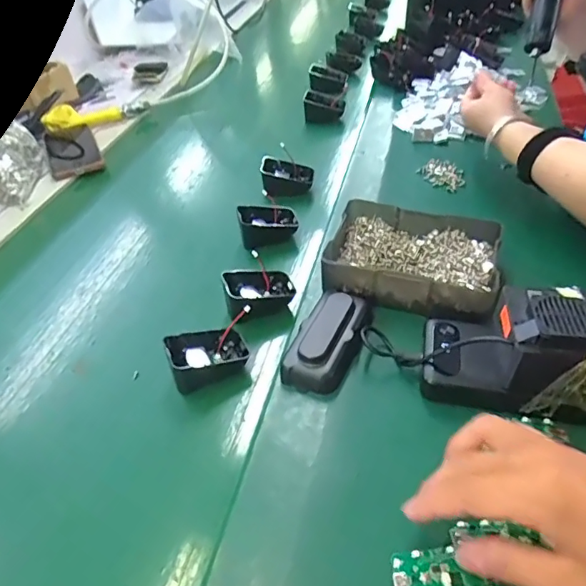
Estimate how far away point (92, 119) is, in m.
0.859
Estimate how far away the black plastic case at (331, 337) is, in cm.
44.0
